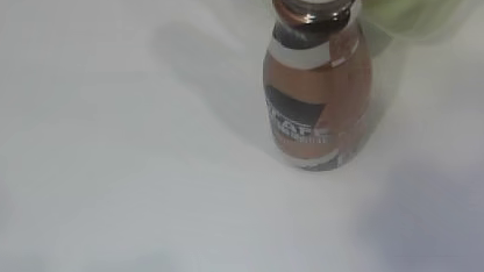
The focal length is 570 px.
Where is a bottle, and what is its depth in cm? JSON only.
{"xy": [318, 63], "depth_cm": 25.6}
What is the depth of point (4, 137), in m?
0.368
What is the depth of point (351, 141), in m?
0.329
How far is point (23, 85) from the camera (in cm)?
37.9
